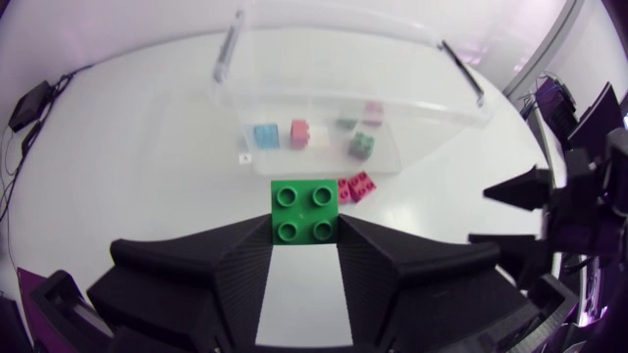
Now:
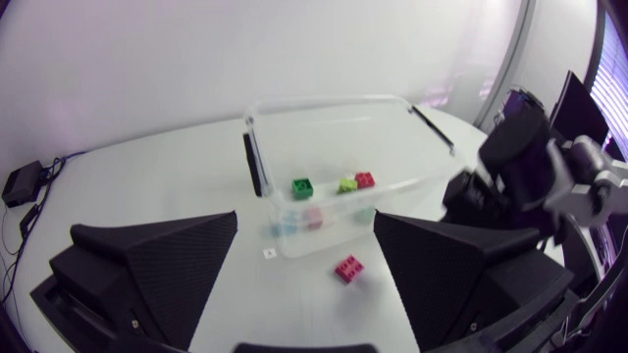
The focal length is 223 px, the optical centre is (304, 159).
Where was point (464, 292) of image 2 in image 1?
on the gripper
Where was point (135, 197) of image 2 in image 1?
[127, 102]
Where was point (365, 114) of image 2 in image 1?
[375, 26]
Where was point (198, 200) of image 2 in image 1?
[185, 103]
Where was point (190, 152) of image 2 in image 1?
[190, 59]
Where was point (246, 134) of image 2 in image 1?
[232, 27]
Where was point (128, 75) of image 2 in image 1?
out of view
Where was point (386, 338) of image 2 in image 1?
hidden
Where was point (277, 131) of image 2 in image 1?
[270, 29]
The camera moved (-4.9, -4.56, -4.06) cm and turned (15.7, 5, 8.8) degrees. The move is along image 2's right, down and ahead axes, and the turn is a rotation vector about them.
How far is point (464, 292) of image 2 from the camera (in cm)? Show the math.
In image 1: it moves with the camera, so can't triangulate
Depth by eye: about 4.1 cm
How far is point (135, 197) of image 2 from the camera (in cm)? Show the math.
In image 1: (127, 102)
Lens distortion: too large to triangulate
Depth by eye: about 35.0 cm
